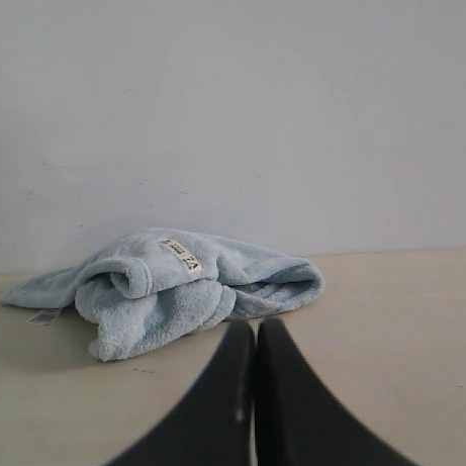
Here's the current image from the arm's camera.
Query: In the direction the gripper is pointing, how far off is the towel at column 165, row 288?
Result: 328 mm
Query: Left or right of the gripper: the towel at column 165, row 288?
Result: Left
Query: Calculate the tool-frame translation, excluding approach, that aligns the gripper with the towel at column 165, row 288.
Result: Left by 87 mm, down by 157 mm
